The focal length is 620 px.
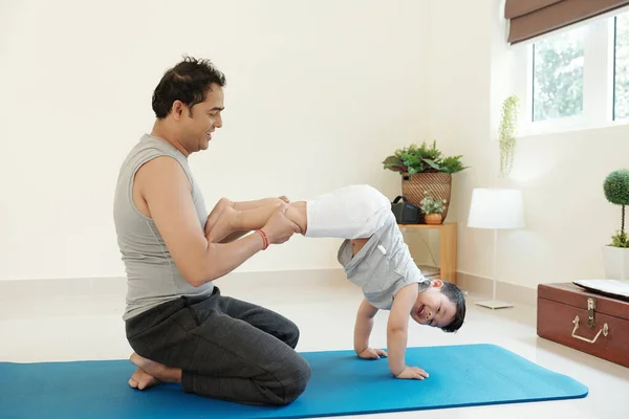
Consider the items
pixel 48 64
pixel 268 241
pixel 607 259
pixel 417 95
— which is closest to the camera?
pixel 268 241

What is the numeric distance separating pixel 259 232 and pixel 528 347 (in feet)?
5.14

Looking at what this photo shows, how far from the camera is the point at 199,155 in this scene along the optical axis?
4672mm

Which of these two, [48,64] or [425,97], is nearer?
[48,64]

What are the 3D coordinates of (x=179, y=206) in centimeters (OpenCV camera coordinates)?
(-42, -1, 196)

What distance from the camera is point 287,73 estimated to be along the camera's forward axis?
16.1 ft

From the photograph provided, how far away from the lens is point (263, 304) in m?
4.09

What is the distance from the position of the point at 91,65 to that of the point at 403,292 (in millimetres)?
3173

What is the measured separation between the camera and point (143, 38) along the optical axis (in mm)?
4594

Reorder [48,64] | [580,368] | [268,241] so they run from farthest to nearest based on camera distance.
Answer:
1. [48,64]
2. [580,368]
3. [268,241]

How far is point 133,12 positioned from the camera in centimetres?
457

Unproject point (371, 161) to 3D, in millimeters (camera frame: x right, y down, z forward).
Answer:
(469, -392, 5129)

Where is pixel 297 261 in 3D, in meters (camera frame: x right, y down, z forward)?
(-0.14, 0.41, 4.95)

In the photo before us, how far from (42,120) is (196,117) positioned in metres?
2.77

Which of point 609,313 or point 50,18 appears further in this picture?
point 50,18

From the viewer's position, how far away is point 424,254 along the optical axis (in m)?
5.18

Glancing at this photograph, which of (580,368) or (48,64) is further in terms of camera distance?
(48,64)

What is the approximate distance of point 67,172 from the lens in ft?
14.6

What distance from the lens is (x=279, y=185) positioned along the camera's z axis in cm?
489

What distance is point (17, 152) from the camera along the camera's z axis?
172 inches

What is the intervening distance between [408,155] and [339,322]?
1.59m

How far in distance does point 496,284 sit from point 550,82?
1.38 meters

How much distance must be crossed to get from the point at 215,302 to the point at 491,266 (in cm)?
257
